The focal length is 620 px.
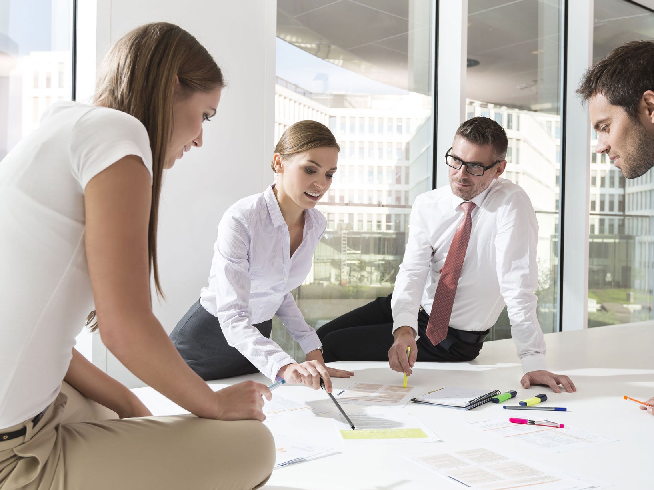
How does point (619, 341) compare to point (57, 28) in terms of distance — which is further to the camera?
point (619, 341)

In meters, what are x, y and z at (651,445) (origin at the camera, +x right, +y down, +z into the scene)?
(0.90, 0.56, 1.67)

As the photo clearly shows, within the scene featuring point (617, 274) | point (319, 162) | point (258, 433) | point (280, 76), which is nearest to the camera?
point (258, 433)

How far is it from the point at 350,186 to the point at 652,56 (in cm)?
237

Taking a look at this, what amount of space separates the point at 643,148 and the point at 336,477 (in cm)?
117

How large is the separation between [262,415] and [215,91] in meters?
0.72

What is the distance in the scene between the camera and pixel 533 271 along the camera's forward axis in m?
2.67

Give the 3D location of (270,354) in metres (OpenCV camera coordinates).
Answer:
(-0.19, 0.37, 2.12)

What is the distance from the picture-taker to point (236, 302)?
2.26m

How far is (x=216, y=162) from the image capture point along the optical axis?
3131 mm

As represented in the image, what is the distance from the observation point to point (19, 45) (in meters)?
2.79

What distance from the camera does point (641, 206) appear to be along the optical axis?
5591 mm

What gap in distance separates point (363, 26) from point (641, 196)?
3277mm

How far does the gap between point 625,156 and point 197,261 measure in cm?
206

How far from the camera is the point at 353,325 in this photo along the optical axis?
11.2 feet

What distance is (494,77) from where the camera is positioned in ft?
14.7

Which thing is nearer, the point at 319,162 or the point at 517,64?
the point at 319,162

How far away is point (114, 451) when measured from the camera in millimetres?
1110

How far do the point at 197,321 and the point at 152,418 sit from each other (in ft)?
4.62

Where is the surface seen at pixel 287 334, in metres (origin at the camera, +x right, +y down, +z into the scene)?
(-0.23, 0.52, 3.60)

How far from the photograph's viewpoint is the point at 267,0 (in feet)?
10.8

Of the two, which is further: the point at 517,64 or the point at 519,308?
the point at 517,64

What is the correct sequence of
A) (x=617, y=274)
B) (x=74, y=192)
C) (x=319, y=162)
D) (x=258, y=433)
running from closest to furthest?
(x=74, y=192) → (x=258, y=433) → (x=319, y=162) → (x=617, y=274)
